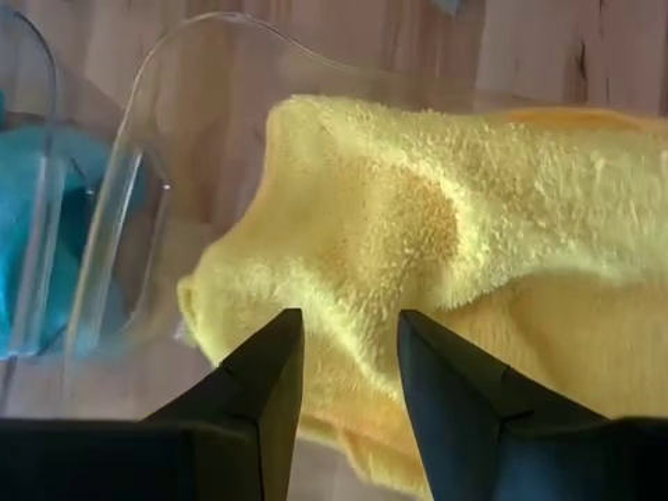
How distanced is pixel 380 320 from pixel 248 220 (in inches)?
2.69

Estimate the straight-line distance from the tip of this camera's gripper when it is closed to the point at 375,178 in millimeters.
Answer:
68

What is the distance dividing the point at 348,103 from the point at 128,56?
171 millimetres

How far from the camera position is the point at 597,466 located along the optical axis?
43mm

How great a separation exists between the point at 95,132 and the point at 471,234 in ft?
0.749

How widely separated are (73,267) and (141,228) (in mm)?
49

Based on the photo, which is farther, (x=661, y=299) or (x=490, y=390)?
(x=661, y=299)

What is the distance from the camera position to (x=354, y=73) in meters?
0.252

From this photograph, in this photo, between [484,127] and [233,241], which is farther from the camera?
[233,241]

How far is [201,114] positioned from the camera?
0.258 metres

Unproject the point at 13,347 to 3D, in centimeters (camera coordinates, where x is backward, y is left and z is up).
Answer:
(-21.5, 16.0, -4.8)

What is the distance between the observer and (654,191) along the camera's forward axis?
138 mm

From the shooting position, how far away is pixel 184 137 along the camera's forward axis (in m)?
0.258

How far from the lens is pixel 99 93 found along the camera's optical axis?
26.2cm

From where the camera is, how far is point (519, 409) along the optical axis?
6.2 cm

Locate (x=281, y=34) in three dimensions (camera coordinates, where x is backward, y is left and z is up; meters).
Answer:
(-0.256, 0.030, 0.123)

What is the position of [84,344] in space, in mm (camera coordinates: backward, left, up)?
(-247, 141, -53)

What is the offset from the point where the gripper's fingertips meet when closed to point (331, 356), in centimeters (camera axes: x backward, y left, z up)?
(-6.5, 0.6, -2.1)

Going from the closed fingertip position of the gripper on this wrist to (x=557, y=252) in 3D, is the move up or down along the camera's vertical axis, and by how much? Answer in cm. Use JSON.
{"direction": "up", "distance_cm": 2.0}

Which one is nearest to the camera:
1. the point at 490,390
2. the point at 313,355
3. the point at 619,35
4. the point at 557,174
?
the point at 490,390

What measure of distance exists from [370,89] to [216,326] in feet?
0.505

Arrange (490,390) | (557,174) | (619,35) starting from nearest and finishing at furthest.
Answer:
(490,390), (557,174), (619,35)

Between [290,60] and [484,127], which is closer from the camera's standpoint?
[484,127]

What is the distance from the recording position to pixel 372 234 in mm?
155

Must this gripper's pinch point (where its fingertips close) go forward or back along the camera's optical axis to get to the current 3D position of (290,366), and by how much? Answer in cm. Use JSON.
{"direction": "back", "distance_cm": 3.0}

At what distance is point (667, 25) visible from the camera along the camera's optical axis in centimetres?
24.1
